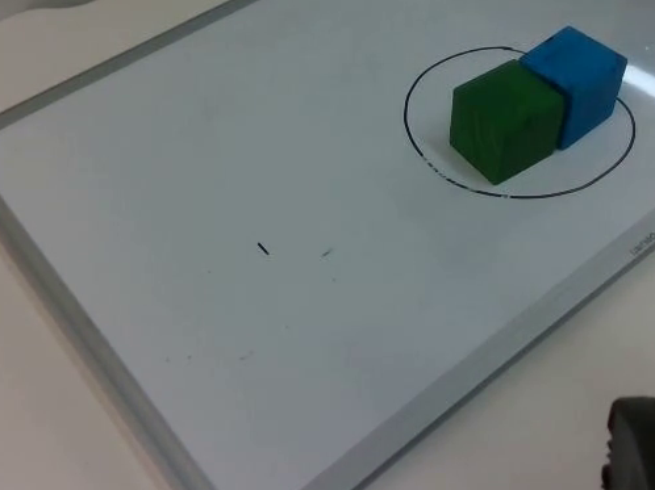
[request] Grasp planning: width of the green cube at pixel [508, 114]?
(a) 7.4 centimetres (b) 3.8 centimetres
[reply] (a)
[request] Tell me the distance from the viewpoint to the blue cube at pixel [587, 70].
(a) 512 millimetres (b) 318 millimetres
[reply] (a)
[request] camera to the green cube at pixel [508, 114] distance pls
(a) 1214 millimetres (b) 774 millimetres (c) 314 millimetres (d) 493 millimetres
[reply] (d)
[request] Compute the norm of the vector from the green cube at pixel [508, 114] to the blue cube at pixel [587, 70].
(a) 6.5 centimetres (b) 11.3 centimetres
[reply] (a)
